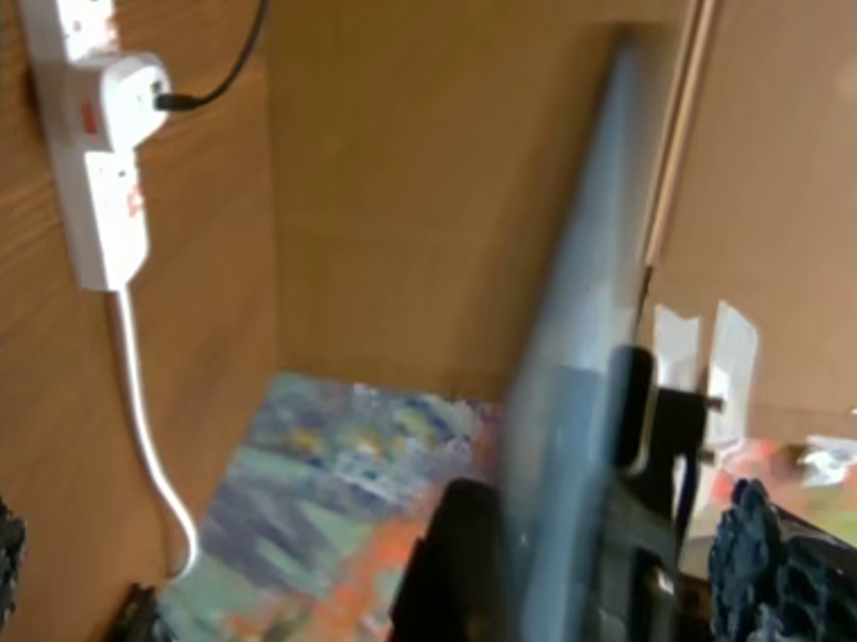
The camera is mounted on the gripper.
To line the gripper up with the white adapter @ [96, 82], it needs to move 148 millimeters to the left.
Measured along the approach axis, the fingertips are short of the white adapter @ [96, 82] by 323 millimeters.
